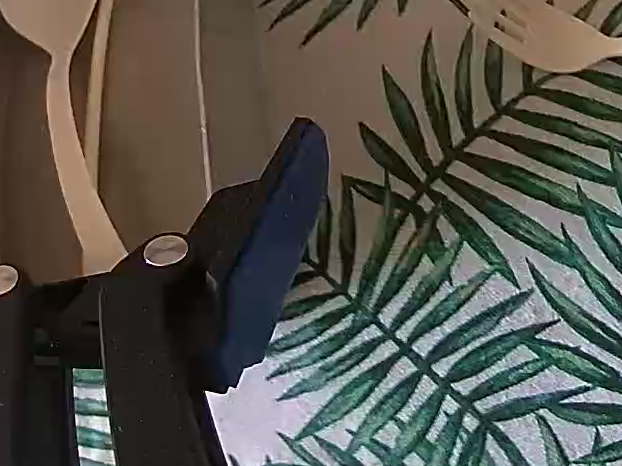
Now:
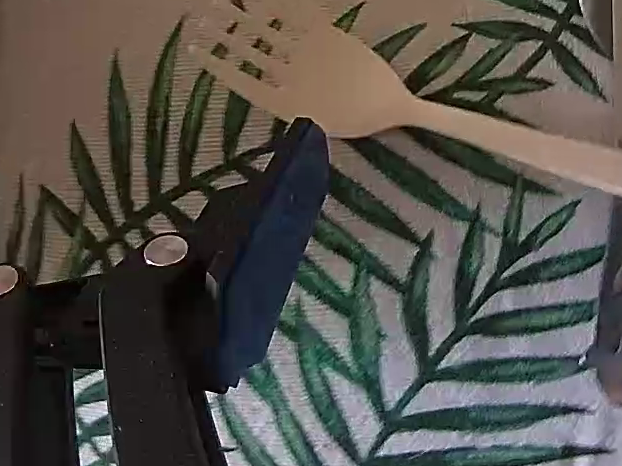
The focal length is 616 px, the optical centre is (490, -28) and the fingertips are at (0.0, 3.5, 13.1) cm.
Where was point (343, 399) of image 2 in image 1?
out of view
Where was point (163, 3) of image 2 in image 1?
[410, 27]
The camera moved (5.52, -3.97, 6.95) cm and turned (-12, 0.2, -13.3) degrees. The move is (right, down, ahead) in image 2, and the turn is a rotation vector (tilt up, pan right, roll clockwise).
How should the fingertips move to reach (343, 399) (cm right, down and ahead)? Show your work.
In image 1: out of view, so can't triangulate
Estimated depth ≈ 10.4 cm
Right of the camera ≈ -3.1 cm
Down from the camera ≈ 9.0 cm
Offset = (right, down, depth) - fingertips = (-3.1, 9.0, 10.4) - (0.0, 3.5, 13.1) = (-3.1, 5.5, -2.7) cm
Between the fingers? no
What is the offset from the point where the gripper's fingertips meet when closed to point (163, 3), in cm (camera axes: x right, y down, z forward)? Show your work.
In image 1: (410, 27)
Lens distortion: too large to triangulate
Estimated depth ≈ 13.8 cm
Right of the camera ≈ -8.1 cm
Down from the camera ≈ 0.8 cm
Offset = (right, down, depth) - fingertips = (-8.1, 0.8, 13.8) - (0.0, 3.5, 13.1) = (-8.1, -2.7, 0.7) cm
Between the fingers? no
